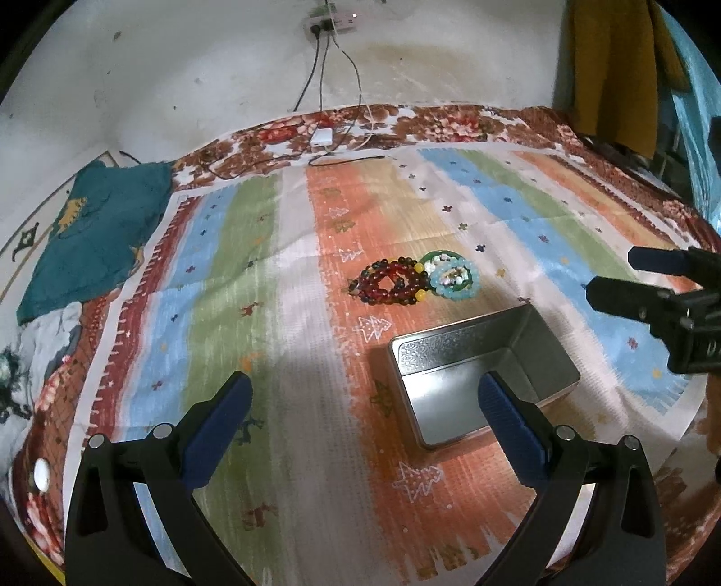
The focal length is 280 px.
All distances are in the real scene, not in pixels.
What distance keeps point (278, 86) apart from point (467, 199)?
0.822m

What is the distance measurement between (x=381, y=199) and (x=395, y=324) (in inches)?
11.70

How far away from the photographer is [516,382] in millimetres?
235

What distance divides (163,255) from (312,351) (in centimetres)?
41.9

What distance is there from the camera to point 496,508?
0.149 m

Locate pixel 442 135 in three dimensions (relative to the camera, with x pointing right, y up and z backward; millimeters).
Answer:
(256, 544, -785)

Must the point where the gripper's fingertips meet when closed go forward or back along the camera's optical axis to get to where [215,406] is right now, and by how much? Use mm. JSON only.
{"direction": "back", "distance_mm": 53}

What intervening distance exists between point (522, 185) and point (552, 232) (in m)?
0.199

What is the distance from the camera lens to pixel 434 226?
432 millimetres

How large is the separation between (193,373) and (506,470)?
13.24 inches

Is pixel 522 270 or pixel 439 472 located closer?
pixel 439 472

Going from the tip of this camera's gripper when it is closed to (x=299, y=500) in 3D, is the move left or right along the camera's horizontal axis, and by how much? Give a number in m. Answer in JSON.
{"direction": "left", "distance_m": 0.053}

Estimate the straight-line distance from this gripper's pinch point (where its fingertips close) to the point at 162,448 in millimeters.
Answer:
96

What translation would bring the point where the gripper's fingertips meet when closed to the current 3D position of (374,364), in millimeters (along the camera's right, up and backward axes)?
(9, -31, -140)

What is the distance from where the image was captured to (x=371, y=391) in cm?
25.0

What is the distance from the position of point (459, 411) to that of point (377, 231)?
0.299m

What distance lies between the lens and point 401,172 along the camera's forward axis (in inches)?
23.33

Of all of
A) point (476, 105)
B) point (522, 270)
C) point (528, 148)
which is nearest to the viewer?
point (522, 270)

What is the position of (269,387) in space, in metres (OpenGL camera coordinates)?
(-0.095, -0.089, -0.253)

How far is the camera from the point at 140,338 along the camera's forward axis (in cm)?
30.4

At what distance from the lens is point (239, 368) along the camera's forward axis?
272 mm

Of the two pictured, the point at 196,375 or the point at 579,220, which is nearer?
the point at 196,375

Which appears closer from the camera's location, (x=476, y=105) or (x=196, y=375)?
(x=196, y=375)

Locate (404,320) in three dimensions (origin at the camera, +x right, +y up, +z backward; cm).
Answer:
(4.4, -2.5, -31.0)

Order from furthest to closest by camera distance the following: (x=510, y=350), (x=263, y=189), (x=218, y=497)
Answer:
(x=263, y=189), (x=510, y=350), (x=218, y=497)

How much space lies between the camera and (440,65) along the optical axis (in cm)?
78.5

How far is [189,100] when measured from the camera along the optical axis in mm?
678
